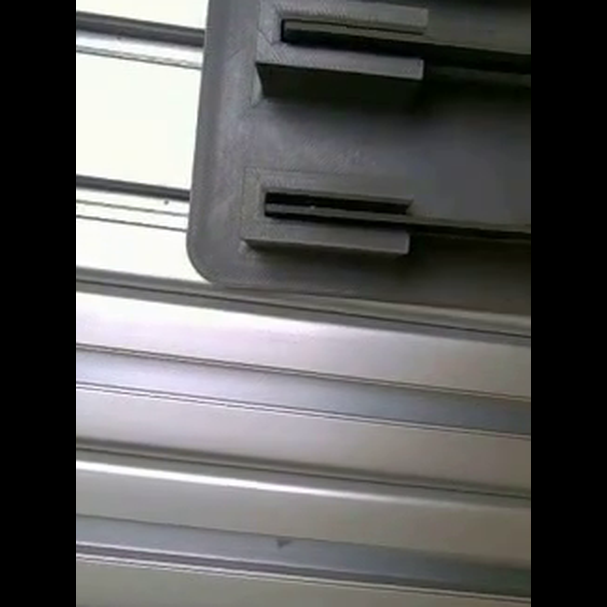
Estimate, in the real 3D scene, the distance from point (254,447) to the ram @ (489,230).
Roughly 0.077m.
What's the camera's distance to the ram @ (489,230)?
Roughly 0.151m.
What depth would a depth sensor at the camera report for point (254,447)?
Roughly 0.180m.
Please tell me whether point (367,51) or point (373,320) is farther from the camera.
Point (373,320).
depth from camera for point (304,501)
Roughly 0.179m.
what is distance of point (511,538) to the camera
Roughly 0.175m.
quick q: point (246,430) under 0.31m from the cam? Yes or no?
Yes.
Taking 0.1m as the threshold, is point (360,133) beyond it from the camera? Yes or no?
Yes.
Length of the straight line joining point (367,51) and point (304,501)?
Roughly 0.105m.
